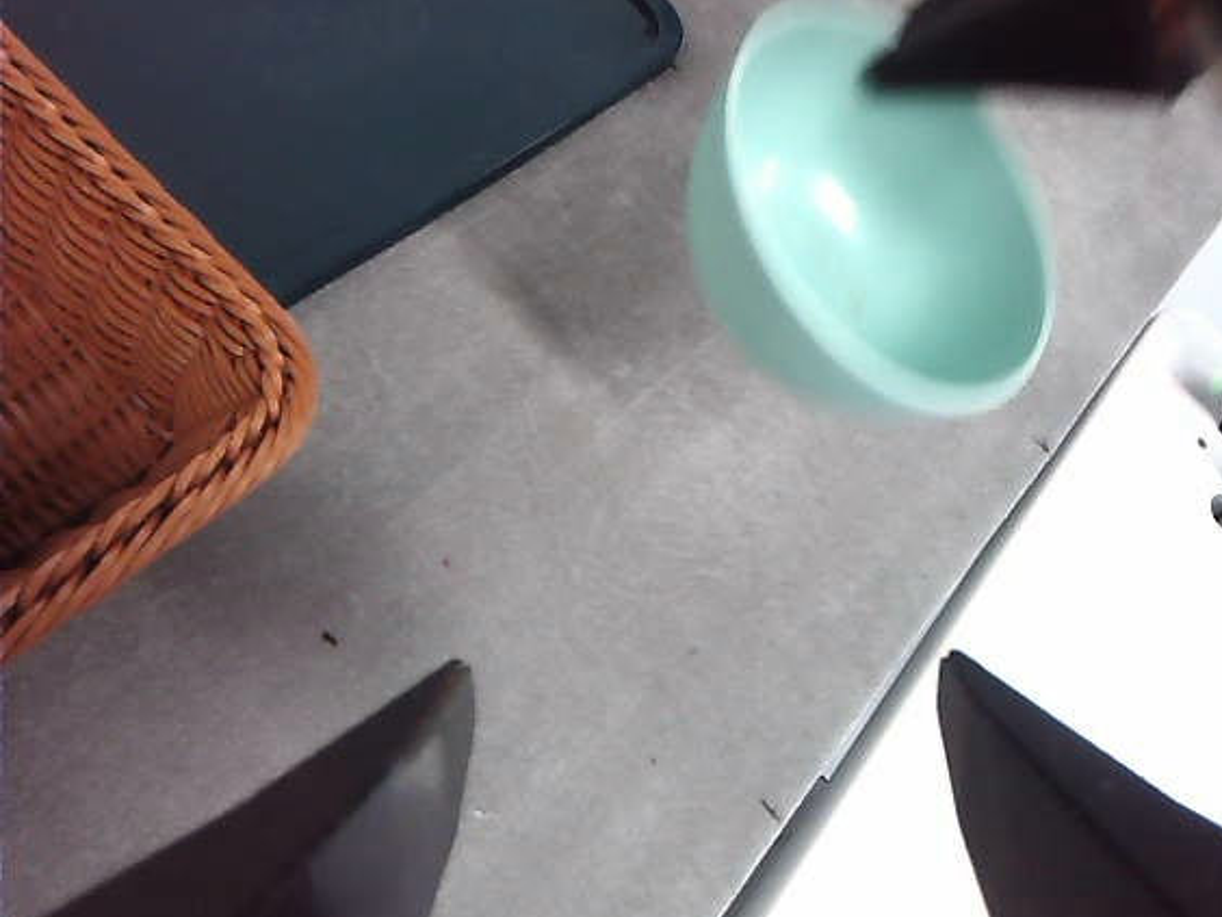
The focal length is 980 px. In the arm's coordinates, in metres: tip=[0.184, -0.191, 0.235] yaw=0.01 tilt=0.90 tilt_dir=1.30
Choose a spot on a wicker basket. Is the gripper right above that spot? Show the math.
Wicker basket: pixel (157, 380)
Where the gripper would land: (484, 858)
Gap right in the image: about -0.117 m
Gap up in the image: about 0.127 m
Image right, in the arm's axes = (cos(yaw), sin(yaw)) = (cos(0.01), sin(0.01)) = (1.000, 0.010)
Image up, in the arm's axes = (-sin(yaw), cos(yaw)) = (-0.010, 1.000)
Move = gap right * image right + gap up * image up = -0.117 * (1.000, 0.010) + 0.127 * (-0.010, 1.000) = (-0.118, 0.126) m
New position = tip + move = (0.184, -0.191) + (-0.118, 0.126) = (0.066, -0.065) m
Distance to move = sqrt((-0.118)^2 + 0.126^2) = 0.173 m
Lined up (within 0.02 m)? 0.173 >= 0.02, so no
